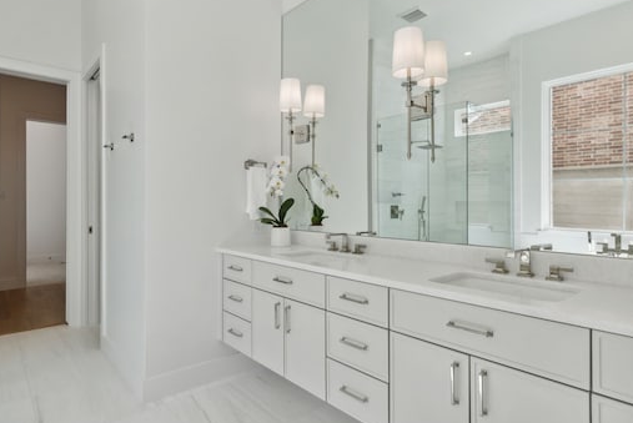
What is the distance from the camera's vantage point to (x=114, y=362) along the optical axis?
2574 mm

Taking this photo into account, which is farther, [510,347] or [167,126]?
[167,126]

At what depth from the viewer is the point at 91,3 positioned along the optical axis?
3078 millimetres

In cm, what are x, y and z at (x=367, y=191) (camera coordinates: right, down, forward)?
(29, -12, 229)

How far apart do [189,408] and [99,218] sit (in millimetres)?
2027

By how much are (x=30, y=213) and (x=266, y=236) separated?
19.8 feet

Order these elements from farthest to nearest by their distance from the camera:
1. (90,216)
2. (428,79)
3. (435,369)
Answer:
(90,216) → (428,79) → (435,369)

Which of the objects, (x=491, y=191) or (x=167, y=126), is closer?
(x=491, y=191)

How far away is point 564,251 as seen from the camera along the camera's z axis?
154cm

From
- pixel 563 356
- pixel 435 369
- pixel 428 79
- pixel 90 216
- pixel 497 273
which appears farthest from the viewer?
pixel 90 216

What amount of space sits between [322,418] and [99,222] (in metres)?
2.54

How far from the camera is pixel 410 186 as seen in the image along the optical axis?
2097 millimetres

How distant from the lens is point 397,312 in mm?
1450

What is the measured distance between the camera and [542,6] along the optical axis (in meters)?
1.58

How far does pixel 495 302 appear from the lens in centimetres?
118

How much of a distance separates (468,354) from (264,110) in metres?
2.00

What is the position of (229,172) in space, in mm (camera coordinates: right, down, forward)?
(-564, -249, 2473)

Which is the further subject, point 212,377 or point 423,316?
point 212,377

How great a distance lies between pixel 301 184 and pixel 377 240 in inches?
29.2

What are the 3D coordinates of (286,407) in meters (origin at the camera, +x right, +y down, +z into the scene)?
(-0.17, 1.07, 2.15)

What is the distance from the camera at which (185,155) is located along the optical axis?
7.42 feet

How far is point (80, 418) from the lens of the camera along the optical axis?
1.96 m

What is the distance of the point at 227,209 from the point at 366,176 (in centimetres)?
90
